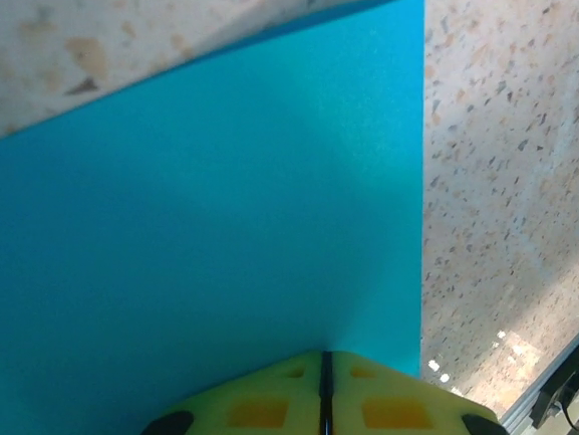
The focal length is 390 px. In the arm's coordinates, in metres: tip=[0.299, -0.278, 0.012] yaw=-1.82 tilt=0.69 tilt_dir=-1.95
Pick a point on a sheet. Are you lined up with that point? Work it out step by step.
Sheet: at (202, 207)
Going straight down, the gripper lands at: (320, 365)
Offset right in the picture ≈ -0.022 m
Offset up in the picture ≈ 0.052 m
Picture right, in the arm's axes = (cos(yaw), sin(yaw)) = (cos(-1.82), sin(-1.82)) = (-0.247, -0.969)
Picture up, in the arm's axes = (-sin(yaw), cos(yaw)) = (0.969, -0.247)
Move = offset right × picture right + offset up × picture up = -0.022 × (-0.247, -0.969) + 0.052 × (0.969, -0.247) = (0.056, 0.008) m
New position = tip + move = (0.299, -0.278) + (0.056, 0.008) = (0.355, -0.270) m
Length of the move = √(0.056² + 0.008²) = 0.057 m
Lined up (within 0.02 m)? 0.057 ≥ 0.02, so no
